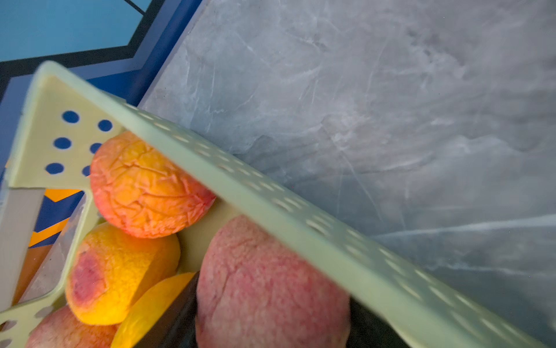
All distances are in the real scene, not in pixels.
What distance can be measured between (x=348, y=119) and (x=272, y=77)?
2.35 inches

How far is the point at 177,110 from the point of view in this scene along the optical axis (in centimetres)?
16.9

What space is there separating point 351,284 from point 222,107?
0.14m

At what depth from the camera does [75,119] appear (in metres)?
0.11

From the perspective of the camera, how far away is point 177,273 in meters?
0.15

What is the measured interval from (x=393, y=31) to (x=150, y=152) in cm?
14.7

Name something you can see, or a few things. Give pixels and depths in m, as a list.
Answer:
- pale green perforated plastic basket (271, 208): 0.045 m
- round pink peach (271, 280): 0.068 m

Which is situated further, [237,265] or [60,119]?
[60,119]

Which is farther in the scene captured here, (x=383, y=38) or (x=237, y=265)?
(x=383, y=38)

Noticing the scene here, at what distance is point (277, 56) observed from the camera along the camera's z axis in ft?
0.45

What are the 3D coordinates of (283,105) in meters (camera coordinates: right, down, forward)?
(0.008, -0.041, 0.132)

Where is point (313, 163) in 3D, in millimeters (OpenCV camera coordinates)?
(26, -4, 122)

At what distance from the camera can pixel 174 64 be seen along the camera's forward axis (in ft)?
0.57

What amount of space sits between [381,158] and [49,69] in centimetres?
17.1

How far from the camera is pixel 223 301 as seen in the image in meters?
0.07

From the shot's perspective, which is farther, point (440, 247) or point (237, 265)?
point (440, 247)

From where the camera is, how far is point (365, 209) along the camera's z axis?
10.9 centimetres

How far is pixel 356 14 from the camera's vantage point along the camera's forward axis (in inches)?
4.68
